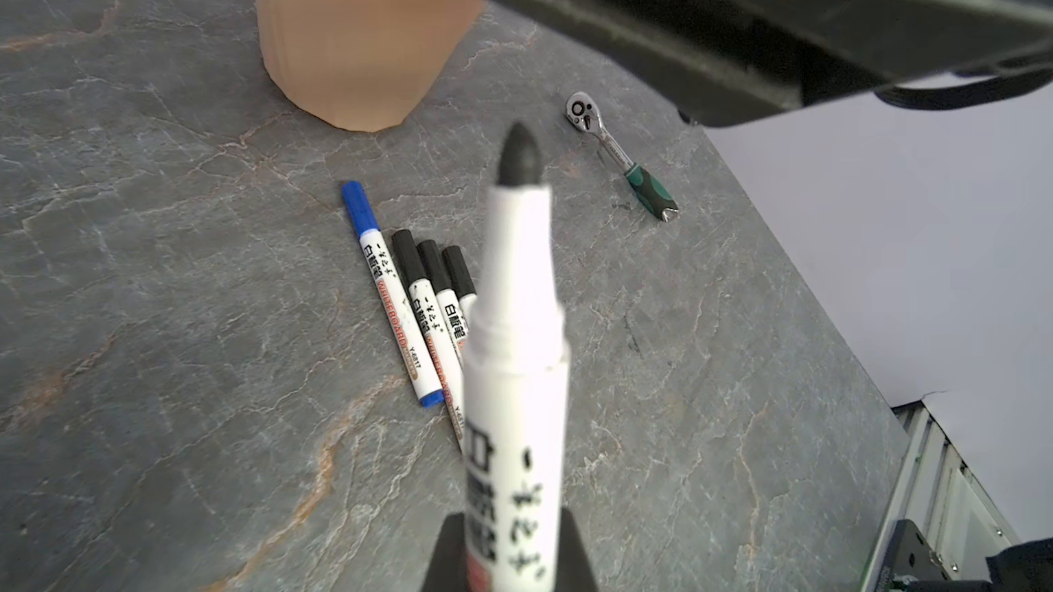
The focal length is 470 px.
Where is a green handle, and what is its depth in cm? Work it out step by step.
Location: (651, 194)
Endpoints: (629, 171), (674, 217)
Size in pixels = √((674 - 629)² + (217 - 171)²) = 64 px
Real size ≈ 6.2 cm
Distance = focal length · real size / size in pixels = 470 · 6.2 / 64 = 45.5 cm
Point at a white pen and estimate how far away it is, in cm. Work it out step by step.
Location: (518, 354)
Endpoints: (466, 409), (565, 409)
Size in pixels = 565 - 466 = 99 px
Real size ≈ 1.2 cm
Distance = focal length · real size / size in pixels = 470 · 1.2 / 99 = 5.7 cm
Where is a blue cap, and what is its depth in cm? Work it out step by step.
Location: (353, 194)
Endpoints: (348, 181), (367, 230)
Size in pixels = √((367 - 348)² + (230 - 181)²) = 53 px
Real size ≈ 3.3 cm
Distance = focal length · real size / size in pixels = 470 · 3.3 / 53 = 29.3 cm
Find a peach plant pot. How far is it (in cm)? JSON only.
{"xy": [362, 28], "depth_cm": 24.4}
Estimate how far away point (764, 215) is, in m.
0.634
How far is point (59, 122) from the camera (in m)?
0.232
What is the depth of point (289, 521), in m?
0.206
